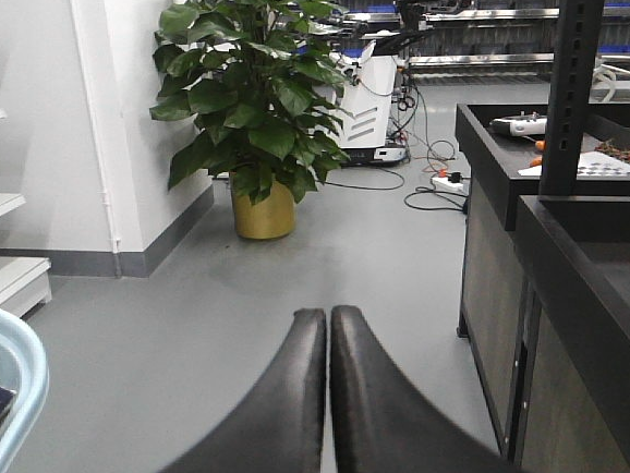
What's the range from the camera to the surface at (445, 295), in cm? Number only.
209.5

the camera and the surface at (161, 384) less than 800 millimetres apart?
no

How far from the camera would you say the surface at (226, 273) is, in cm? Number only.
231.8

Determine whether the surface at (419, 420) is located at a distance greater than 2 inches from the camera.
yes

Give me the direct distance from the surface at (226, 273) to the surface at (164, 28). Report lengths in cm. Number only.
101.4

